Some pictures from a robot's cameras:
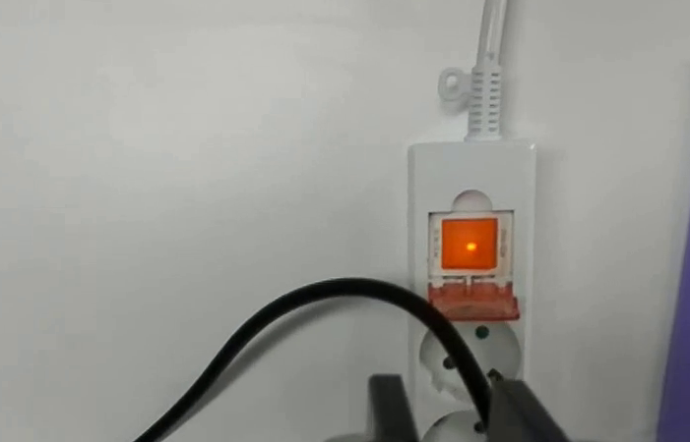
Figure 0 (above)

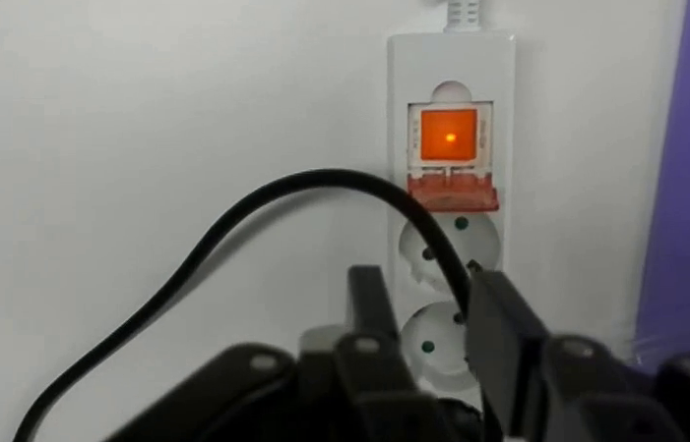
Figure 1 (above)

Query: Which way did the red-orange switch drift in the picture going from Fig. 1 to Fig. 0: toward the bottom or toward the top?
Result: Toward the bottom.
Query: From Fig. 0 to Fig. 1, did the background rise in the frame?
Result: Yes.
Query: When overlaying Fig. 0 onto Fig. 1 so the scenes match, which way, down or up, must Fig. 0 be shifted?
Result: Up.
